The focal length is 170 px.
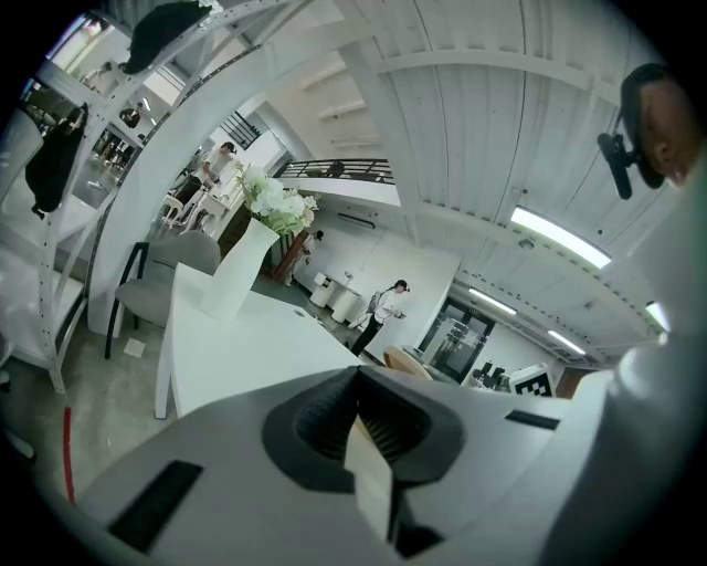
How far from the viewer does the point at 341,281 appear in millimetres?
3975

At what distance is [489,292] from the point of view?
3.267 meters

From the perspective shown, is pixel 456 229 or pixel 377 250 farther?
pixel 377 250

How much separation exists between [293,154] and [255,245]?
23.336 ft

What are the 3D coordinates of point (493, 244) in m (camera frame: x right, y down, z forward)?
(2.276, -0.643, 2.234)

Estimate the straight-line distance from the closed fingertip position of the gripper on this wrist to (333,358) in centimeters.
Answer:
46.3

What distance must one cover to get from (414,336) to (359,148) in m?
6.078

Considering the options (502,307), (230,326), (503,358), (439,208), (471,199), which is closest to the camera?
(230,326)

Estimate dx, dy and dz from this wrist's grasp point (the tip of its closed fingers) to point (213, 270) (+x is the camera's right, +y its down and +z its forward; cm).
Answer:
(-83.2, -13.4, 69.9)

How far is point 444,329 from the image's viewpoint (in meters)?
2.046

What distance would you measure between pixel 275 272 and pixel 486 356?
5.788 meters

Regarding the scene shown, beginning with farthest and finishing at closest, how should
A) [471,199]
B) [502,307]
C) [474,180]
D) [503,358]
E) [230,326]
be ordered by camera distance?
[503,358] > [502,307] > [471,199] > [474,180] > [230,326]

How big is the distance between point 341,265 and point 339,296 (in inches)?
31.54

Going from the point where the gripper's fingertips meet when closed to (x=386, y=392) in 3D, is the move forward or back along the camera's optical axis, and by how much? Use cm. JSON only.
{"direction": "back", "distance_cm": 3.2}

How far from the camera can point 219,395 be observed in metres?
0.165

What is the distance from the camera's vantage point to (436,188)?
204.7cm

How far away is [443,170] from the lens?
1.713m

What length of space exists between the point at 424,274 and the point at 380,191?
1.889 metres

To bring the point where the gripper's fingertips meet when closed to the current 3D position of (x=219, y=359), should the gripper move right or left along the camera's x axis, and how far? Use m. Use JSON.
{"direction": "left", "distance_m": 0.235}

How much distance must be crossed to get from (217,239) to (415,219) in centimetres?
335.5

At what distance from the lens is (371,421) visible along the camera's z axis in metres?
0.088

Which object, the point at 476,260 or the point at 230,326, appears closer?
the point at 230,326

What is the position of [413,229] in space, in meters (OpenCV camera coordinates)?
(1.153, -1.062, 3.050)

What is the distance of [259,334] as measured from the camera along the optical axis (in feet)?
1.247

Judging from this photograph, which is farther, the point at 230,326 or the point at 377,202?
the point at 377,202

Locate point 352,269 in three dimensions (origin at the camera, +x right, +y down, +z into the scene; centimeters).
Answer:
(-3.1, -35.6, 397.1)

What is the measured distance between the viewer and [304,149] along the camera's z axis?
5239mm
